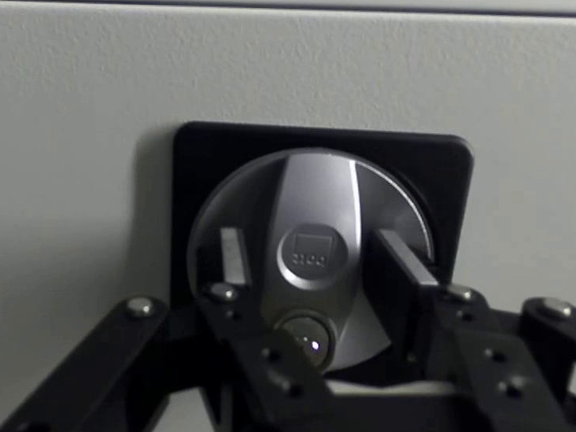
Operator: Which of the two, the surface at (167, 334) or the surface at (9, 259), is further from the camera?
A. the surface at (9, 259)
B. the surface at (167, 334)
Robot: A.
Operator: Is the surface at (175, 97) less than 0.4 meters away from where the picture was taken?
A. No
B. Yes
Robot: B.
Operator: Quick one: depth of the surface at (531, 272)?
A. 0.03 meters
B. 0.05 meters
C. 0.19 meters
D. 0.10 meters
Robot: C.
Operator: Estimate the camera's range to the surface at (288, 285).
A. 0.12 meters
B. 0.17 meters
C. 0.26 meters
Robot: B.
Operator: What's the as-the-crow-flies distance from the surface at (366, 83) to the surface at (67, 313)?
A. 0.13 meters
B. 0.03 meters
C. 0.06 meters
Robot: A.
